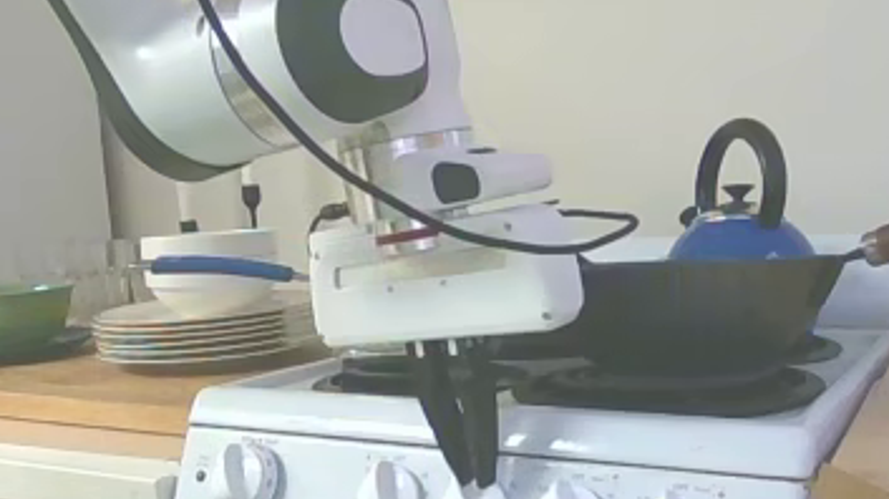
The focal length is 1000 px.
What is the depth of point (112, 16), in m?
0.54
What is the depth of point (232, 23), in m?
0.51
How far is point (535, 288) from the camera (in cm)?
56.9
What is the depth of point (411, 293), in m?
0.63
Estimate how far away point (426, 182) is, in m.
0.58
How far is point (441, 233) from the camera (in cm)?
59.5
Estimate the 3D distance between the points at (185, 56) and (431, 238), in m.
0.17
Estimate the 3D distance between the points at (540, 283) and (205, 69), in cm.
21.3
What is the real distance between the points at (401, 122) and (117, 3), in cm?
16.5
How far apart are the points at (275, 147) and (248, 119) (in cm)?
2.7
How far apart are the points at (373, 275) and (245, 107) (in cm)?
16.1
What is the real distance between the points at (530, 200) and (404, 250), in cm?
9.1
